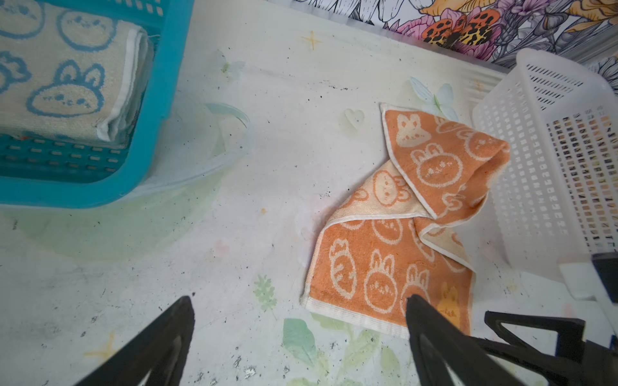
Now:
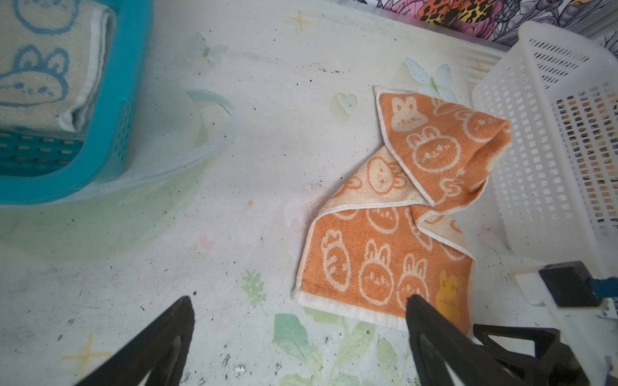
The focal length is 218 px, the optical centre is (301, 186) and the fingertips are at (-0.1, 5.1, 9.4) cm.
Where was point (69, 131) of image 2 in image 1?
[105, 140]
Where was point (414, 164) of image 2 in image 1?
[418, 179]
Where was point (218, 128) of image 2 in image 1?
[234, 139]
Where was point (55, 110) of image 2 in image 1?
[94, 121]
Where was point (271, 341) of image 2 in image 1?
[280, 345]
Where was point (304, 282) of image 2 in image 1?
[312, 288]
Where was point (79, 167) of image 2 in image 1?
[124, 176]
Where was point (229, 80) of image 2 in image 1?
[245, 94]
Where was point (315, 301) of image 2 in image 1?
[322, 307]
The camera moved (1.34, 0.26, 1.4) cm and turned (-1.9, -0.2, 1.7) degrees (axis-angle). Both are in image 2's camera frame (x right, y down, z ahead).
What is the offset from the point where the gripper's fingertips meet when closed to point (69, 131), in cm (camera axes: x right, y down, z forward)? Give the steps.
Same point in image 1: (105, 140)
Lens distortion: small
With the camera's turn undone = (105, 140) rotated by (1.9, 0.2, -1.7) degrees = (104, 138)
Disparity in x = 104 − 69 = 35 px
Pixels from centre = 104 − 301 = -197 px
Depth = (focal length × move right − pixels from centre × move ahead) ÷ disparity = (218 × 1.34 − (-197) × 1.4) ÷ 35 = (292.12 − (-275.8)) ÷ 35 = 567.92 ÷ 35 = 16.2 cm
Right of the camera ≈ -17.3 cm
Down from the camera ≈ -3.8 cm
From the fingertips = (right, down, depth) − fingertips = (-17.3, -3.8, 16.2) − (-0.1, 5.1, 9.4) = (-17.2, -8.9, 6.8) cm
Would the fingertips close on that exact spot? no
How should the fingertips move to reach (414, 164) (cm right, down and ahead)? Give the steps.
Same point in image 1: (418, 179)
Lens distortion: small
With the camera's turn undone = (418, 179) rotated by (1.9, 0.2, -1.7) degrees = (419, 168)
Disparity in x = 419 − 414 = 5 px, too small to triangulate
Depth ≈ 29.6 cm
Right of the camera ≈ 15.5 cm
Down from the camera ≈ -2.7 cm
From the fingertips = (right, down, depth) − fingertips = (15.5, -2.7, 29.6) − (-0.1, 5.1, 9.4) = (15.6, -7.8, 20.2) cm
Would the fingertips close on that exact spot? no
